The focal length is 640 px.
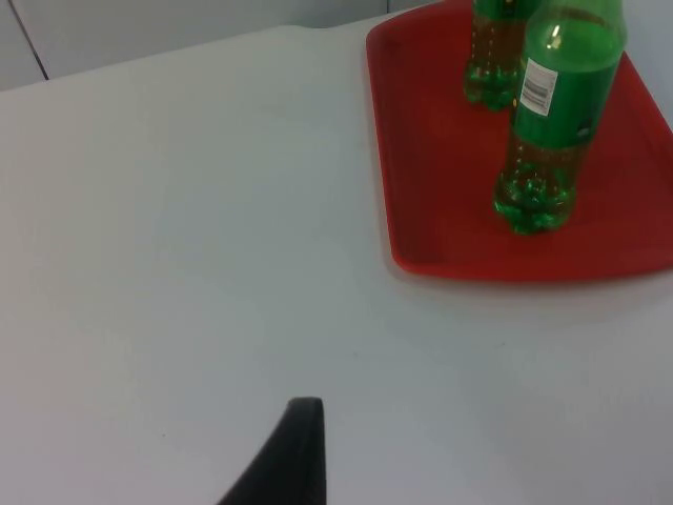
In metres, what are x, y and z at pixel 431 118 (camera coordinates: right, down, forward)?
(0.087, -0.138, 0.614)

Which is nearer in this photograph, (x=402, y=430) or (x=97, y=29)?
(x=402, y=430)

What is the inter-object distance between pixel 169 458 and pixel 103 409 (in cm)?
6.2

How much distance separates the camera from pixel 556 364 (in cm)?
44.1

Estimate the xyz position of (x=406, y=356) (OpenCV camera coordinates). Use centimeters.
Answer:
(4.6, 6.5, 45.2)

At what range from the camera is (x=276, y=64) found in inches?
27.30

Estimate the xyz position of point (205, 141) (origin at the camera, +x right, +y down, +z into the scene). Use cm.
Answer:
(-12.8, -11.7, 61.6)

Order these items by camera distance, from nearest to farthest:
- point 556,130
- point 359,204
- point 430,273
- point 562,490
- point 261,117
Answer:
point 562,490
point 556,130
point 430,273
point 359,204
point 261,117

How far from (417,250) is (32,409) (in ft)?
0.978

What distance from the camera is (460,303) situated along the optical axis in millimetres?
478

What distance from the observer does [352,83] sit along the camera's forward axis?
2.173ft

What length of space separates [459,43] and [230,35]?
0.833ft

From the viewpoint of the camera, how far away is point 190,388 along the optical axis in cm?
44.5

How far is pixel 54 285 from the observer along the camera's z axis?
511 millimetres

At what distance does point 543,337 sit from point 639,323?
0.069 metres

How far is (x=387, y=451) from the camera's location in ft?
1.341

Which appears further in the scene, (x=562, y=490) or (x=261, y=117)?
(x=261, y=117)

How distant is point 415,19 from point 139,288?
412 mm

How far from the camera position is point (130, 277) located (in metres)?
0.513

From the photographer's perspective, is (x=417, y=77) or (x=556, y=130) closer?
(x=556, y=130)

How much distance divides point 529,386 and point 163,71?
0.503 meters

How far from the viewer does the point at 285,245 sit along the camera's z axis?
0.525 meters

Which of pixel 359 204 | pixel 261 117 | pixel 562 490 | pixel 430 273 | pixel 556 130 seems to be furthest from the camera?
pixel 261 117
